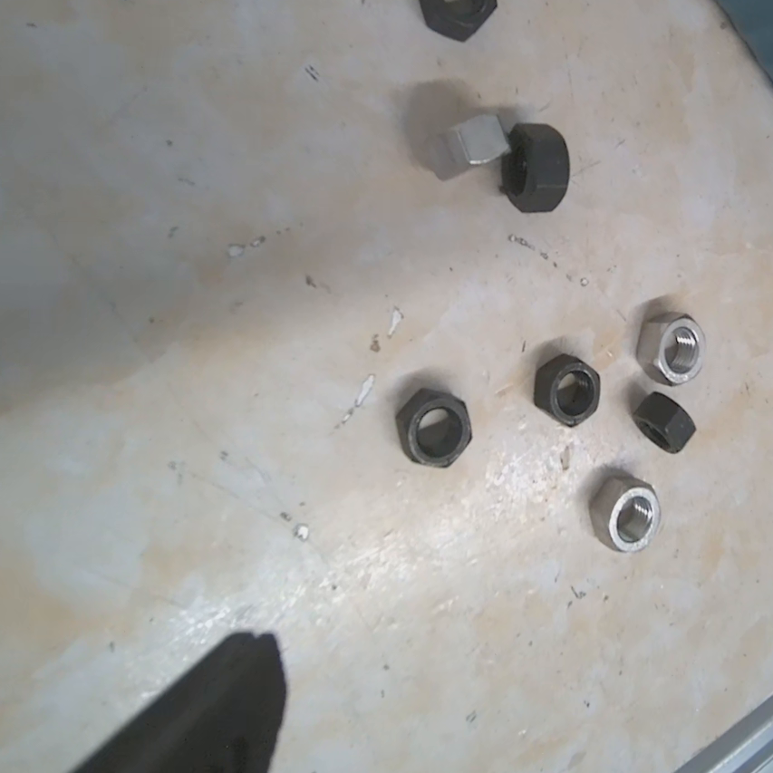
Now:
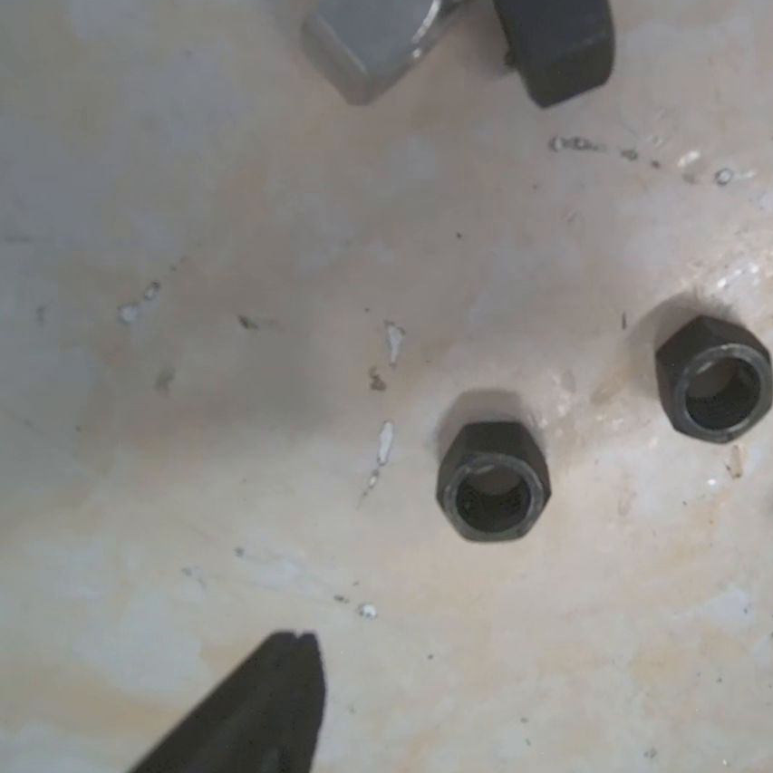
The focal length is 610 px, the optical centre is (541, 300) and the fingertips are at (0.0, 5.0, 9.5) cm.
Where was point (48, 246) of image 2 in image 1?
[203, 192]
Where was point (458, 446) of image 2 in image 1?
[416, 399]
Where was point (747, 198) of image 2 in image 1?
[592, 297]
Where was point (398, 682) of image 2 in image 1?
[300, 613]
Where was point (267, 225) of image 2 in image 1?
[347, 227]
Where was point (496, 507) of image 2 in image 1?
[438, 435]
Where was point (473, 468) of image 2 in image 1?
[431, 406]
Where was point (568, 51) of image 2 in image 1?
[553, 187]
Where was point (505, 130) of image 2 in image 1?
[489, 221]
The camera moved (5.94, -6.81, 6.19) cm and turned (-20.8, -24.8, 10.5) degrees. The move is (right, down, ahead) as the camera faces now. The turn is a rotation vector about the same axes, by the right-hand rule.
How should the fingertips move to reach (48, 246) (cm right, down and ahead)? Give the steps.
Same point in image 1: (203, 192)
Lens distortion: small
Corrected for the turn = (203, 192) rotated by (20.8, 24.8, -10.5) degrees = (445, 11)
Shift in x = 445 - 48 = 397 px
Pixels from centre = 445 - 541 = -96 px
Depth = (focal length * move right - pixels from centre * move ahead) / shift = (610 * 5.94 - (-96) * 6.19) / 397 = (3623.4 - (-594.24)) / 397 = 4217.64 / 397 = 10.6 cm
Right of the camera = (x - centre x) * depth / focal length = (48 - 541) * 10.6 / 610 = -8.6 cm
Down from the camera = (y - centre y) * depth / focal length = (246 - 300) * 10.6 / 610 = -0.9 cm
Offset = (right, down, depth) - fingertips = (-8.6, -0.9, 10.6) - (0.0, 5.0, 9.5) = (-8.6, -5.9, 1.1) cm
Would closing now pinch that exact spot? no
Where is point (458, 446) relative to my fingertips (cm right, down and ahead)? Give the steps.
Same point in image 1: (416, 399)
Lens distortion: small
Corrected for the turn = (416, 399) rotated by (20.8, 24.8, -10.5) degrees = (685, 169)
Shift in y = 169 - 446 = -277 px
Pixels from centre = 169 - 300 = -131 px
Depth = (focal length * move down - pixels from centre * move ahead) / shift = (610 * (-6.81) - (-131) * 6.19) / (-277) = (-4154.1 - (-810.89)) / (-277) = -3343.21 / (-277) = 12.1 cm
Right of the camera: about -1.6 cm
Down from the camera: about 2.7 cm
Offset = (right, down, depth) - fingertips = (-1.6, 2.7, 12.1) - (0.0, 5.0, 9.5) = (-1.6, -2.3, 2.6) cm
Would closing now pinch that exact spot? no
